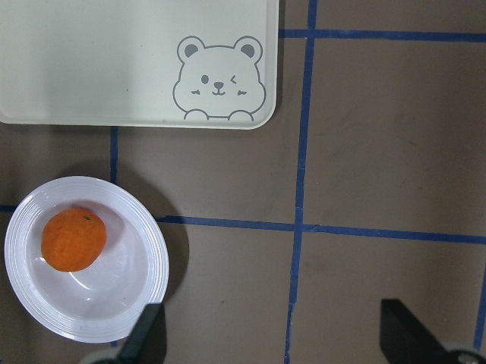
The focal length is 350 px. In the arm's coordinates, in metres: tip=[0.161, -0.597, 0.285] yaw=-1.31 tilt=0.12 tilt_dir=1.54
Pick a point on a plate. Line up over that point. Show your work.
Plate: at (95, 303)
Spot straight below the gripper: (280, 209)
Error right in the image ~ -0.251 m
Error up in the image ~ -0.126 m
Image right, in the arm's axes = (cos(yaw), sin(yaw)) = (cos(-1.31), sin(-1.31)) = (0.258, -0.966)
Image up, in the arm's axes = (-sin(yaw), cos(yaw)) = (0.966, 0.258)
Move = error right * image right + error up * image up = -0.251 * (0.258, -0.966) + (-0.126) * (0.966, 0.258) = (-0.186, 0.210) m
New position = tip + move = (0.161, -0.597) + (-0.186, 0.210) = (-0.025, -0.387) m
Length of the move = sqrt((-0.186)**2 + 0.210**2) = 0.281 m
Lined up already (within 0.02 m)? 0.281 >= 0.02, so no
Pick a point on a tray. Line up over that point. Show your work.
Tray: at (178, 64)
Spot straight below the gripper: (280, 209)
Error right in the image ~ -0.122 m
Error up in the image ~ 0.183 m
Image right, in the arm's axes = (cos(yaw), sin(yaw)) = (cos(-1.31), sin(-1.31)) = (0.258, -0.966)
Image up, in the arm's axes = (-sin(yaw), cos(yaw)) = (0.966, 0.258)
Move = error right * image right + error up * image up = -0.122 * (0.258, -0.966) + 0.183 * (0.966, 0.258) = (0.145, 0.165) m
New position = tip + move = (0.161, -0.597) + (0.145, 0.165) = (0.306, -0.432) m
Length of the move = sqrt(0.145**2 + 0.165**2) = 0.220 m
Lined up already (within 0.02 m)? 0.220 >= 0.02, so no
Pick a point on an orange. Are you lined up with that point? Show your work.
Orange: at (74, 234)
Spot straight below the gripper: (280, 209)
Error right in the image ~ -0.238 m
Error up in the image ~ -0.018 m
Image right, in the arm's axes = (cos(yaw), sin(yaw)) = (cos(-1.31), sin(-1.31)) = (0.258, -0.966)
Image up, in the arm's axes = (-sin(yaw), cos(yaw)) = (0.966, 0.258)
Move = error right * image right + error up * image up = -0.238 * (0.258, -0.966) + (-0.018) * (0.966, 0.258) = (-0.079, 0.225) m
New position = tip + move = (0.161, -0.597) + (-0.079, 0.225) = (0.082, -0.372) m
Length of the move = sqrt((-0.079)**2 + 0.225**2) = 0.238 m
Lined up (within 0.02 m)? 0.238 >= 0.02, so no
